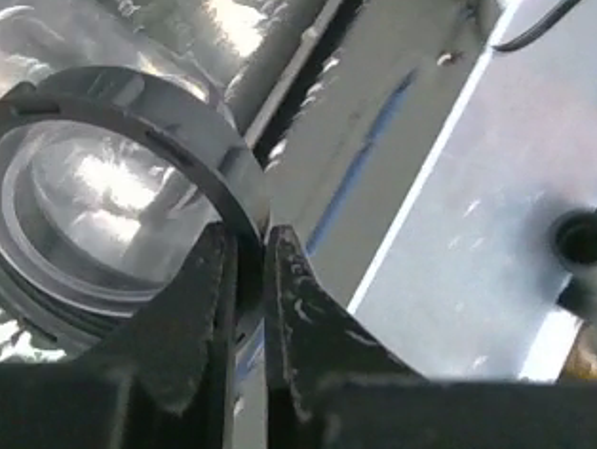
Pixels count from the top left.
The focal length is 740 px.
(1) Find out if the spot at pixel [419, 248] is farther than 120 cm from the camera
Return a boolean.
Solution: False
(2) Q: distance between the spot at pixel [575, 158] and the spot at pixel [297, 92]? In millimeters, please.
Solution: Approximately 390 mm.
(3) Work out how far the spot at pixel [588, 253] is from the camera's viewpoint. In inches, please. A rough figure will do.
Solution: Maybe 25 in.
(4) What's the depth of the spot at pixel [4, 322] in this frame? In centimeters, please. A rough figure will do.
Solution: It's about 25 cm away.
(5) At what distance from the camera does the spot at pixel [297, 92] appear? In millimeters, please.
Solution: Roughly 341 mm from the viewpoint.
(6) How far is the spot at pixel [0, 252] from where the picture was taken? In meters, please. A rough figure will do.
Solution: The camera is 0.15 m from the spot at pixel [0, 252].
